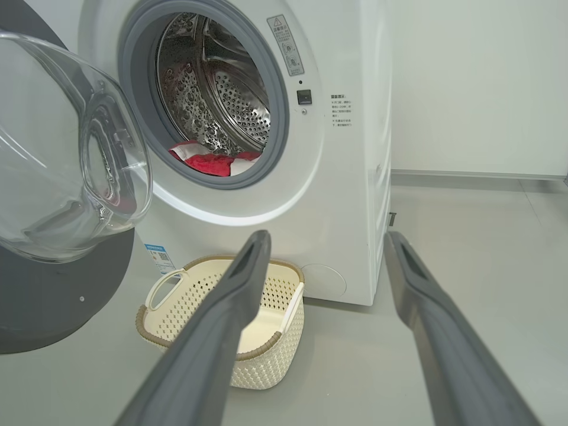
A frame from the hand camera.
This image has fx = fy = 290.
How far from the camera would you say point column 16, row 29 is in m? approx. 0.390 m
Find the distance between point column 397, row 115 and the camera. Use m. approx. 0.947 m
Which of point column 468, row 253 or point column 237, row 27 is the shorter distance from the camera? point column 237, row 27
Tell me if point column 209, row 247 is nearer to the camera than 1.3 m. yes
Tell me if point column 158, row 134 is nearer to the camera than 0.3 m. no
